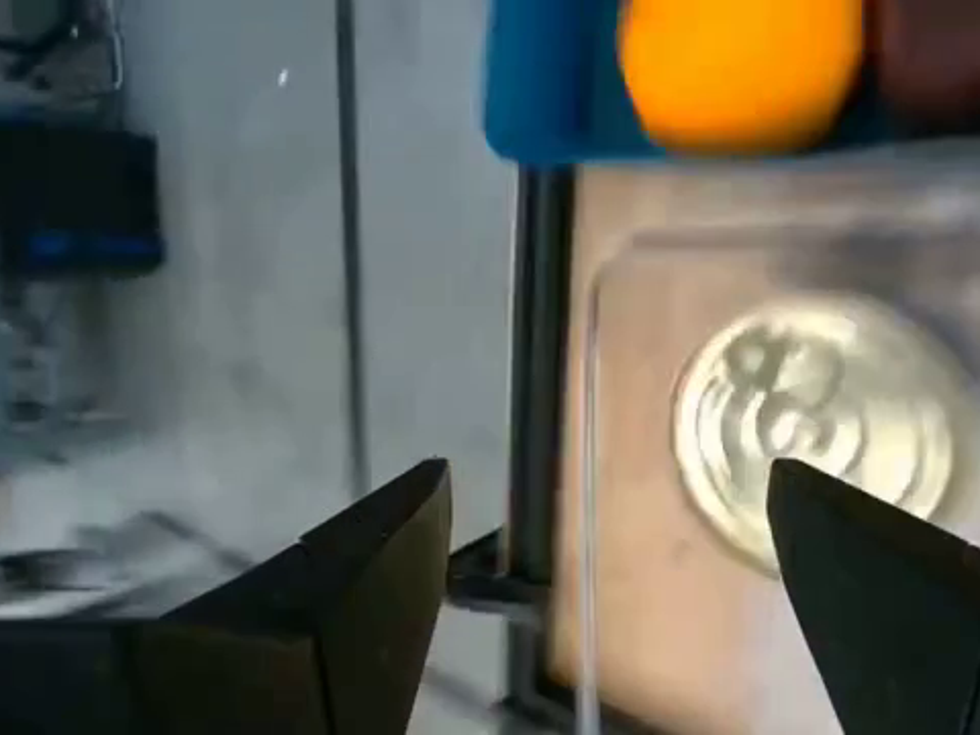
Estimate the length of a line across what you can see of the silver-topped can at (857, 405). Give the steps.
True size ≈ 10.4 cm
Edges: (678, 471), (956, 370)
Size in pixels = √((956 - 678)² + (471 - 370)²) = 296 px
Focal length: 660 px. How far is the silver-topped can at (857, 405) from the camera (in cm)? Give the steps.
Distance from the camera = focal length · true size / size in pixels = 660 · 10.4 / 296 = 23.2 cm
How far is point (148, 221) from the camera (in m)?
2.038
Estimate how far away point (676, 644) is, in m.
0.300
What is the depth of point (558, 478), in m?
0.324
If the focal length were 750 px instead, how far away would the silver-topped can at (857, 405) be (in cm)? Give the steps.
Distance from the camera = focal length · true size / size in pixels = 750 · 10.4 / 296 = 26.4 cm
